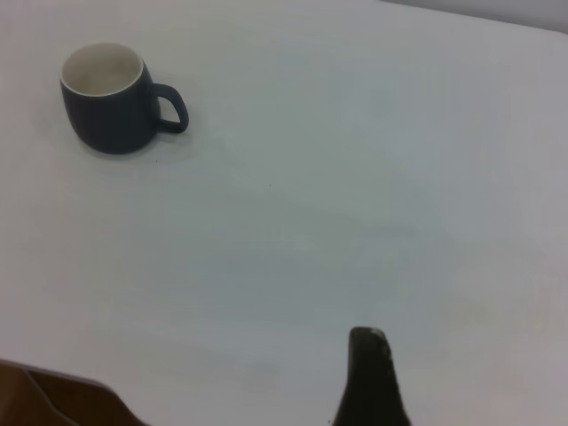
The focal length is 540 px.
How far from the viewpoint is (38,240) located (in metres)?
0.533

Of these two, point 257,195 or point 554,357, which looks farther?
point 257,195

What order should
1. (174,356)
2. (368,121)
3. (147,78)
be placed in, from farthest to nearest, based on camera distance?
(368,121)
(147,78)
(174,356)

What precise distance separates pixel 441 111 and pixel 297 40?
204 millimetres

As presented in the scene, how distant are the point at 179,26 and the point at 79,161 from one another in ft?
0.782

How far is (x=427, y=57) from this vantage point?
680 millimetres

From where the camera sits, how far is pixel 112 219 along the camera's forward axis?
0.547 metres

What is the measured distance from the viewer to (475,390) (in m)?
0.463

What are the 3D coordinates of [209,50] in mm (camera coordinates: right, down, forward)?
(-88, -211, 681)

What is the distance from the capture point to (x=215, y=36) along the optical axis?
0.694 m

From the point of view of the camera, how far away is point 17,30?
0.695 m

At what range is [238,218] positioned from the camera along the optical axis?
21.65 inches

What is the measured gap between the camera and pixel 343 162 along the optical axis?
590 millimetres

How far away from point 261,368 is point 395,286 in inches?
5.84

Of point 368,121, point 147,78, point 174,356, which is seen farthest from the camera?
point 368,121

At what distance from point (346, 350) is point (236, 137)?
0.267 m

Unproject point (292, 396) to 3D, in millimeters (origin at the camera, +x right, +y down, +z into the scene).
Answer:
(11, 151, 457)

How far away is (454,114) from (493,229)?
0.155 meters

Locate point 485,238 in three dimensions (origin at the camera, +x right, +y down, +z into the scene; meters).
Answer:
(0.206, 0.021, 0.542)

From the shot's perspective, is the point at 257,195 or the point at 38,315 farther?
the point at 257,195

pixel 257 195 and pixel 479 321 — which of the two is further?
pixel 257 195

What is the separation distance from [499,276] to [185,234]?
1.006ft

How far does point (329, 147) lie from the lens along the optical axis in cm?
60.1
